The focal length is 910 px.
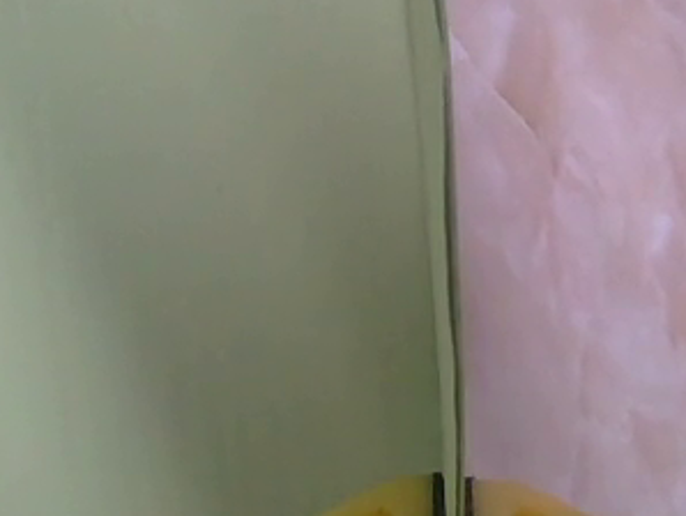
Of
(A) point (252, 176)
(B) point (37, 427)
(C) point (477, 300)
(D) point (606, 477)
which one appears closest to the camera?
(B) point (37, 427)

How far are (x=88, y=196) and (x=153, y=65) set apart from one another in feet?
0.09

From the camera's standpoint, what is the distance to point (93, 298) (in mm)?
161

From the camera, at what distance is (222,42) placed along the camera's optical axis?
0.17 metres

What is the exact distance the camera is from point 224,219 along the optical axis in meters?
0.17

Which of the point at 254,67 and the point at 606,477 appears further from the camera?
the point at 606,477

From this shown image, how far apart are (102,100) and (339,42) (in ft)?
0.16

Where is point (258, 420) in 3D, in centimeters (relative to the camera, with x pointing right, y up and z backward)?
(-1.5, -2.9, -17.1)

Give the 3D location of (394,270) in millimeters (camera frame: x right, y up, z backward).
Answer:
(11, -2, -184)

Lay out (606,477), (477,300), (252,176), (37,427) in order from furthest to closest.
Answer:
(606,477) > (477,300) > (252,176) > (37,427)

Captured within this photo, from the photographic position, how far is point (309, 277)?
0.582ft

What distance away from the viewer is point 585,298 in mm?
253

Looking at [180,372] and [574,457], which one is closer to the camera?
[180,372]

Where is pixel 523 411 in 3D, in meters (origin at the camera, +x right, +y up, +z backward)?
(0.047, -0.039, -0.232)

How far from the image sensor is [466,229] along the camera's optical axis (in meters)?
0.23

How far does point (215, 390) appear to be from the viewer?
169 millimetres

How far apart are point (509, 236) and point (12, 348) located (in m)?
0.13

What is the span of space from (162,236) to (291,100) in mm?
36

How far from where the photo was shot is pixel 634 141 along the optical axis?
27.6 cm

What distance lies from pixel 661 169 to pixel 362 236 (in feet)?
0.47

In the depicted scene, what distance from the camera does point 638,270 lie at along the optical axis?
269 millimetres

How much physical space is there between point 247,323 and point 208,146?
1.32 inches

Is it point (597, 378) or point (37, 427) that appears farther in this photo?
point (597, 378)
